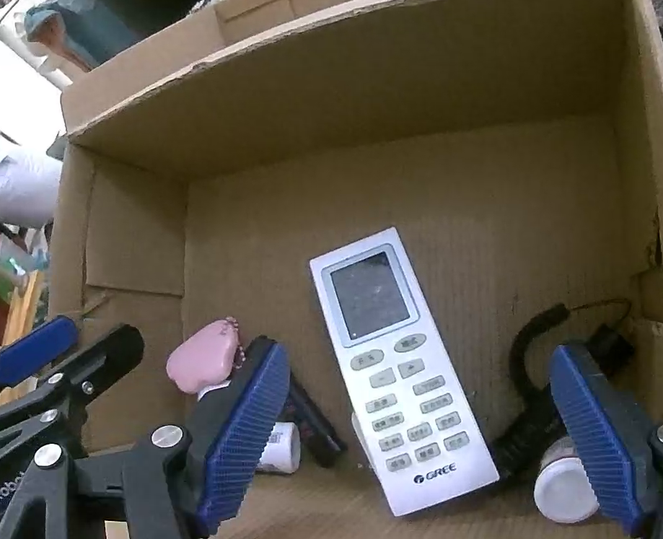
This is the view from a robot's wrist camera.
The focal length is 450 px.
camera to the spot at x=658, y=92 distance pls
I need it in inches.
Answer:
Close to 3.2 in.
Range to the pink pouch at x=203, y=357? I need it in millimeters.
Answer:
I'd say 254 mm.
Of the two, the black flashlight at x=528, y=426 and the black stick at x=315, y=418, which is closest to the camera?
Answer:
The black flashlight is in front.
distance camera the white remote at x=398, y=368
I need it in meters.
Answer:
Estimated at 0.174 m.
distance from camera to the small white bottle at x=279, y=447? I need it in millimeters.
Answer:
About 208 mm from the camera.
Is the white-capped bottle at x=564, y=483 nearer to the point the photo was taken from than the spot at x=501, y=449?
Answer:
Yes
